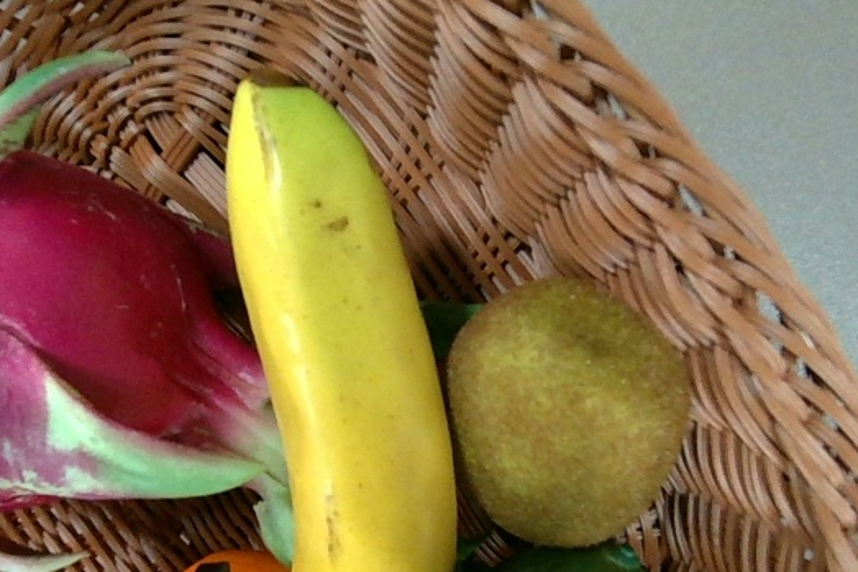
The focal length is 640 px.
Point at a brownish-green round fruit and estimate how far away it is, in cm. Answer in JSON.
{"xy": [565, 412], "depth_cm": 12.9}
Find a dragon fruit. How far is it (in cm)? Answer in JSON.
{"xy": [54, 341], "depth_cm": 13.7}
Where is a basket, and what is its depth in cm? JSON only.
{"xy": [676, 210], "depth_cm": 12.1}
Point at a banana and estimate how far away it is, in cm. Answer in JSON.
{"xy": [340, 376], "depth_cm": 12.9}
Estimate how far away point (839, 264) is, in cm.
16.7
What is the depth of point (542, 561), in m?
0.152
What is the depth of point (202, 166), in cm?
20.9
